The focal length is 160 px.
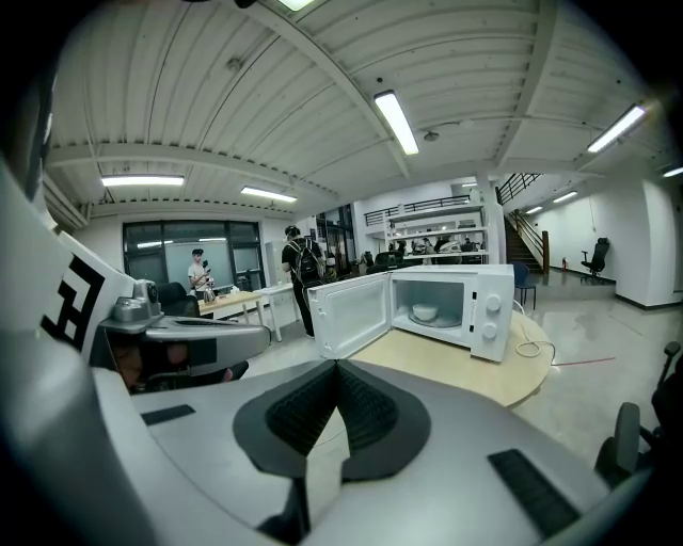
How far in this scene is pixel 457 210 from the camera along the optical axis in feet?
8.171

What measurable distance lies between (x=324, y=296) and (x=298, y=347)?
1.986 m

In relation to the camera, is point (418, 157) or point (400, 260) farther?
point (418, 157)

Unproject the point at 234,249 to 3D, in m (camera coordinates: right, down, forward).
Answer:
(-2.937, -0.878, 4.087)

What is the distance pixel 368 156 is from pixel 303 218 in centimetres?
296.4

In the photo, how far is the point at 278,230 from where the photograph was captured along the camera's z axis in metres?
4.819

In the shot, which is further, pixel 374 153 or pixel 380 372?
pixel 374 153

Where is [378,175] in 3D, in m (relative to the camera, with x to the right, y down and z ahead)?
(0.928, -2.390, 3.251)

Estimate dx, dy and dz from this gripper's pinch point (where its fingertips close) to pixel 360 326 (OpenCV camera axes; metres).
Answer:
(0.088, 0.116, 0.457)

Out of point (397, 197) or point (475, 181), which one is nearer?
point (475, 181)

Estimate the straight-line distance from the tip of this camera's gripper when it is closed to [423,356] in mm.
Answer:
491

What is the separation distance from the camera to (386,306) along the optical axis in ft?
2.136

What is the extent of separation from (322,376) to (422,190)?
19.774 ft

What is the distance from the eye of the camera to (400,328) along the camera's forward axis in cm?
67.1

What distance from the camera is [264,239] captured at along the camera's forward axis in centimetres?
449.6

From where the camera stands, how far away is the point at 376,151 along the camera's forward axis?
7.723 ft

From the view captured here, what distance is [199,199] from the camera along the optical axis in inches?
110.75

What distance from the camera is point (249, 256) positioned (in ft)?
14.643

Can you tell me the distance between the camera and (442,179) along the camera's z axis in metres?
2.781

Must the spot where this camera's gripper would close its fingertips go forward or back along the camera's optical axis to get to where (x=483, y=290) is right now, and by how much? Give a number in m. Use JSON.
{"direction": "forward", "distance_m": 0.236}

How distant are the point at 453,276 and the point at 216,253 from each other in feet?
16.142

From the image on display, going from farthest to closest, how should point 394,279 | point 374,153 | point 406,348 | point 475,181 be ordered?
point 475,181 > point 374,153 > point 394,279 > point 406,348

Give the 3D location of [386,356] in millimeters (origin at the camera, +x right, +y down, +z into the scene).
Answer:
(164, 257, 497)

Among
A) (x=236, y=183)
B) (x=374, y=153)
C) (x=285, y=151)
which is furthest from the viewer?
(x=236, y=183)

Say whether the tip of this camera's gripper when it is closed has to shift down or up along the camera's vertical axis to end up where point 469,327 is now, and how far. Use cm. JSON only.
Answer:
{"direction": "down", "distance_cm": 9.7}

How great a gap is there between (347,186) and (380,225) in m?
2.434

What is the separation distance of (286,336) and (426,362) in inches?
97.13
